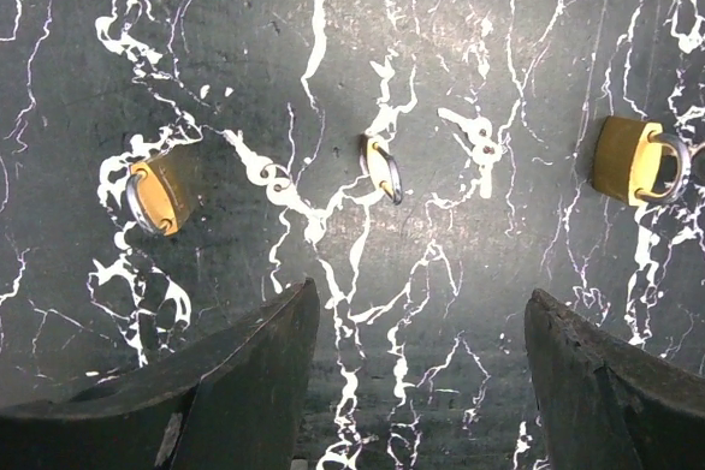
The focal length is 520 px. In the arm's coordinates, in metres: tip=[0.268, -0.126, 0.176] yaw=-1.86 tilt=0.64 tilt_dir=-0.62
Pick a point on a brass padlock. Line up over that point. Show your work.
Brass padlock: at (164, 180)
Going straight down, the gripper lands at: (355, 183)
Offset right in the image ≈ -0.095 m
Offset up in the image ≈ 0.010 m
Image right, in the arm's axes = (cos(yaw), sin(yaw)) = (cos(-1.86), sin(-1.86)) = (-0.285, -0.958)
Image up, in the arm's axes = (-sin(yaw), cos(yaw)) = (0.958, -0.285)
Move = offset right · image right + offset up · image up = -0.095 · (-0.285, -0.958) + 0.010 · (0.958, -0.285) = (0.037, 0.088) m
New position = tip + move = (0.268, -0.126) + (0.037, 0.088) = (0.305, -0.038) m
Distance to move = √(0.037² + 0.088²) = 0.095 m
Lined up before the move (within 0.02 m)? 0.095 ≥ 0.02, so no
